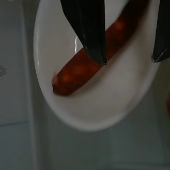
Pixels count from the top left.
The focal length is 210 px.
Q1. ok so the point at <108, 168> and the point at <44, 68>, which one is further away from the camera in this shot
Reply in plain English.
A1. The point at <108, 168> is the more distant one.

Q2. How far off is the white bowl at <96, 96> from whoever took this picture? (Unit: inches) Reply in plain English.
A2. The depth is 7.7 inches.

Q3. Let me know the depth of the sausage at <75, 68>. (Unit: inches) Reply in plain English.
A3. Looks like 6.9 inches.

Q4. In this image, is the point at <76, 26> over 2 inches away from the camera? Answer yes or no.
A4. yes

Q5. Estimate the camera's range to the point at <110, 160>. (Unit: inches) Reply in plain English.
A5. 15.7 inches.

Q6. Can you measure the white bowl at <96, 96> to the point at <44, 68>? (Unit: inches) Reply in plain English.
A6. Around 2.6 inches, point to point.

Q7. How far do you reckon the point at <108, 168> is from the point at <108, 94>? (Unit: inches) Reply in plain English.
A7. I get 9.5 inches.

Q8. Quick one: depth of the point at <117, 77>? (Unit: inches) Reply in plain English.
A8. 7.3 inches from the camera.

